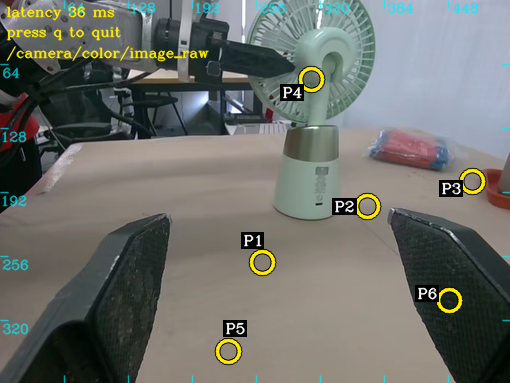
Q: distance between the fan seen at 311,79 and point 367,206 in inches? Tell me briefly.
Somewhere around 6.5 inches.
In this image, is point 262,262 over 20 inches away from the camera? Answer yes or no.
no
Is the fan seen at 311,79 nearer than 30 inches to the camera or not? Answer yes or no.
yes
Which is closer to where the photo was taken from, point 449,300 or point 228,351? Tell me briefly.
I'd say point 449,300.
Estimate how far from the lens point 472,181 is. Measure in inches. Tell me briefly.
Point 472,181 sits about 18.4 inches away.
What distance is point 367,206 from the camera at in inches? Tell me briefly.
14.8 inches.
